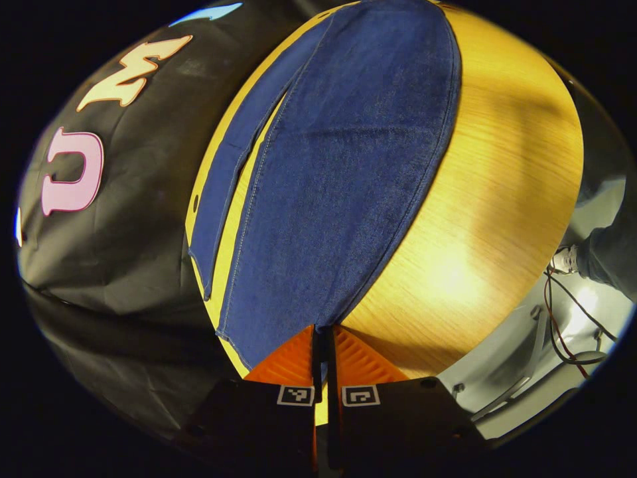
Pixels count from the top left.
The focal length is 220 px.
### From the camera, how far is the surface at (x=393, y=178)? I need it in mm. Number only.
116

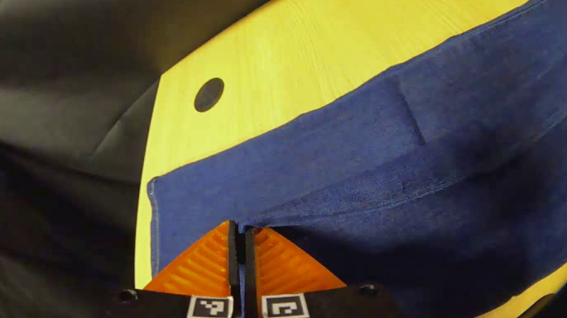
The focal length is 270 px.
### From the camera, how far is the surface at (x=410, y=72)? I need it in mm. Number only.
189

